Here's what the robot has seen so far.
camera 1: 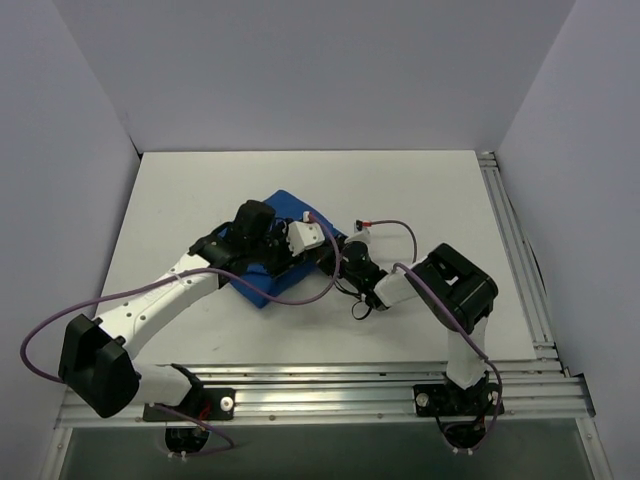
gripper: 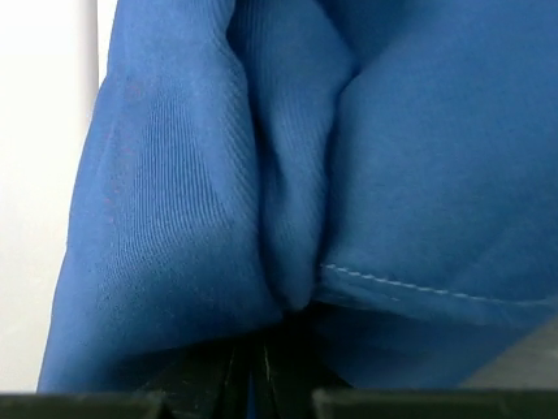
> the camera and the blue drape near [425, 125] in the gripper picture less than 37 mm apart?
no
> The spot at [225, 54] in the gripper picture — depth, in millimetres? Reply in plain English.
The spot at [225, 54] in the gripper picture sits about 94 mm away.
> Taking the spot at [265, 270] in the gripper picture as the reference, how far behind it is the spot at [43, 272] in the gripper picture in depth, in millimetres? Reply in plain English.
My estimate is 542 mm.
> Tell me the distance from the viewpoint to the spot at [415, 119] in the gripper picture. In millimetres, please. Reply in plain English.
Roughly 89 mm.
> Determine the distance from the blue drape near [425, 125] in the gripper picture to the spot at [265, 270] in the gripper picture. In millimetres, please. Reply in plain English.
Around 37 mm, point to point.
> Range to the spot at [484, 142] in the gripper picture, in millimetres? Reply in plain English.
The depth is 83 mm.
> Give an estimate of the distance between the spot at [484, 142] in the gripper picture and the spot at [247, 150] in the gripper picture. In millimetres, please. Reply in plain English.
The distance is about 39 mm.
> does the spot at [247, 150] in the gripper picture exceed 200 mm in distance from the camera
no
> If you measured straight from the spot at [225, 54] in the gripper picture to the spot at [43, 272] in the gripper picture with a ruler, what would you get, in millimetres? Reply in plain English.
Estimated: 626 mm.
